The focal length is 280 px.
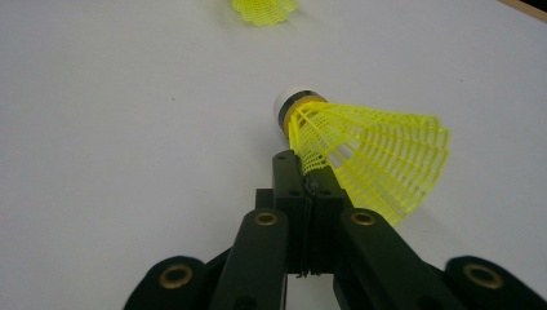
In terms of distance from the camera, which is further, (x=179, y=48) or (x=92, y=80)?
(x=179, y=48)

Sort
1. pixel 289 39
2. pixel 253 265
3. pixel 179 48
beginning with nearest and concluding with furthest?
1. pixel 253 265
2. pixel 179 48
3. pixel 289 39

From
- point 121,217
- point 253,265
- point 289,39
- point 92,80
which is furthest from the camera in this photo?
point 289,39

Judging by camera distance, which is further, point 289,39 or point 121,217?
point 289,39

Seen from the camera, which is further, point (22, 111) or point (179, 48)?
point (179, 48)

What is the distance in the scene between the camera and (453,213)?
0.14m

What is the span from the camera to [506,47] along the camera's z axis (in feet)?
0.83

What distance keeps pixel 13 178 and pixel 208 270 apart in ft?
0.43

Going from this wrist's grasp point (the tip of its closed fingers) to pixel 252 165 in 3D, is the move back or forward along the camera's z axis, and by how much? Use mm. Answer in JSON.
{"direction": "forward", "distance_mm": 38}

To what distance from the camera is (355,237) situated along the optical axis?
64mm

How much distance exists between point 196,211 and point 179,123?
0.06 metres

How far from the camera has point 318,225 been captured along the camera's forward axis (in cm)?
7.7

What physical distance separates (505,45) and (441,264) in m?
0.24

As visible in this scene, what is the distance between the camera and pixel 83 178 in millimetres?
136

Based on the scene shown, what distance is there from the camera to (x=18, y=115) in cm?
15.6

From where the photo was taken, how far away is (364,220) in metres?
0.07

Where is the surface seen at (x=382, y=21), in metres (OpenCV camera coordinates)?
(0.102, -0.125, 0.261)

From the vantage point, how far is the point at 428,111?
0.19 m

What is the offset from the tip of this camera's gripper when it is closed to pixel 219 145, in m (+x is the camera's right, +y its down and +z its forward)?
(-0.038, -0.012, 0.044)

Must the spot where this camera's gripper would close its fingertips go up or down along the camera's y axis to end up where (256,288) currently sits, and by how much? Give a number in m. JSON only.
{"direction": "down", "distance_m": 0.017}

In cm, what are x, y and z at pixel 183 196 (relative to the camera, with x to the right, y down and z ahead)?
(-4.3, 2.0, 13.5)

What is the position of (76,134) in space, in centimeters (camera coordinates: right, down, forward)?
(-10.7, -1.1, 15.2)

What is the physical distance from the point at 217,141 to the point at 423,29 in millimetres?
227

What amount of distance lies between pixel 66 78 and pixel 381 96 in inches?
8.18

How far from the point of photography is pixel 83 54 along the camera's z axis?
0.19 m

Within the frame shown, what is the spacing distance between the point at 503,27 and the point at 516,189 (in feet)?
0.69

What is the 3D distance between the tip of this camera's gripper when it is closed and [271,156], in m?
0.04
